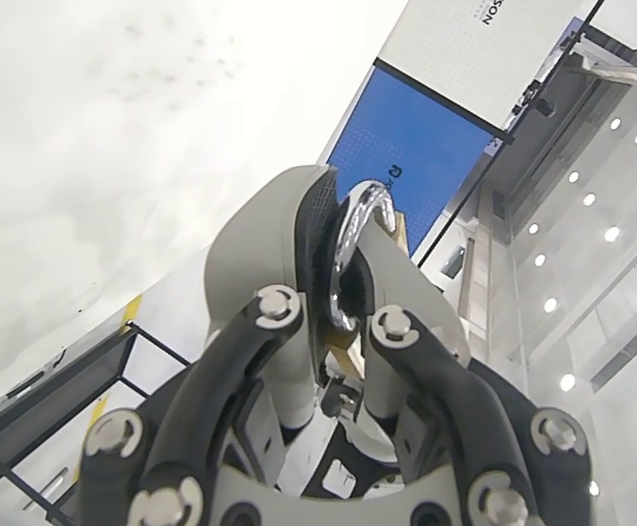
- farther target (the surface at <241, 116>, the surface at <628, 106>): The surface at <628, 106>.
- the surface at <363, 115>/the surface at <144, 332> closer to camera: The surface at <144, 332>.
- estimated depth of the surface at <406, 216>: 3.19m.
